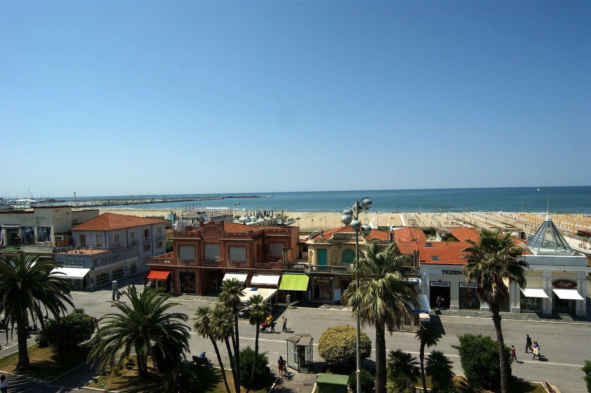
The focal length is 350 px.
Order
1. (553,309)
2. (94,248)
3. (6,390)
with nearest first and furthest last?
1. (6,390)
2. (553,309)
3. (94,248)

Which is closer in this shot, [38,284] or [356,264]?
[356,264]

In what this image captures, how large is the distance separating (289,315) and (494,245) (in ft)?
57.6

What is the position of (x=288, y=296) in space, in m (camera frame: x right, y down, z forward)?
(-0.67, 9.12, 32.12)

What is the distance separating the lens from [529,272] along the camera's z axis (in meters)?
27.8

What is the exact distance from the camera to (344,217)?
513 inches

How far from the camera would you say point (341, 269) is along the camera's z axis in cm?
3145

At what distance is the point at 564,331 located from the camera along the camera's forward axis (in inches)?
969

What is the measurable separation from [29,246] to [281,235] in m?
30.0

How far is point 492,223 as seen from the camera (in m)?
68.5

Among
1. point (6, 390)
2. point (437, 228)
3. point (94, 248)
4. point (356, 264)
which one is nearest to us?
point (356, 264)

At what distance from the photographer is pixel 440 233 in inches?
2010

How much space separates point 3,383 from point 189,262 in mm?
19304

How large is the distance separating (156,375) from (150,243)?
1224 inches

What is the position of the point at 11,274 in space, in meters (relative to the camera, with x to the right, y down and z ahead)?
(-15.96, 4.39, 19.80)

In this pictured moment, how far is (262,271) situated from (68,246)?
25.1 meters

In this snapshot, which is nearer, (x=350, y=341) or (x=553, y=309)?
(x=350, y=341)

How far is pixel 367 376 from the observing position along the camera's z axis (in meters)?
17.2

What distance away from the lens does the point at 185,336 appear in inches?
754

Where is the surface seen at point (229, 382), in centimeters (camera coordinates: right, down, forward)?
(-350, 983, 1864)

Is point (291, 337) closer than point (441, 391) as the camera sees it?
No

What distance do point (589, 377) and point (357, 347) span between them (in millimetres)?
10235

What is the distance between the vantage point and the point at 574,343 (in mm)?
22609
